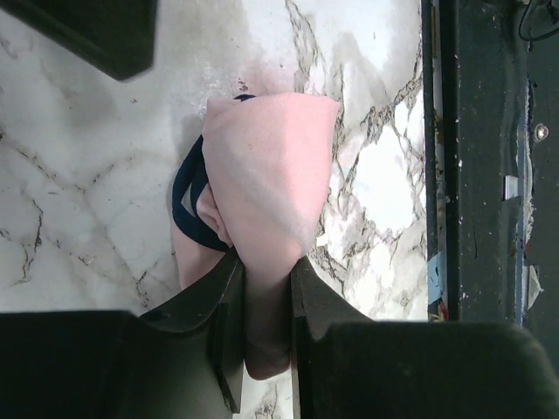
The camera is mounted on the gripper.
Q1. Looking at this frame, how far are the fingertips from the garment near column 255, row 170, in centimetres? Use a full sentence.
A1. The gap between the jaw tips and the garment near column 255, row 170 is about 5.0 centimetres.

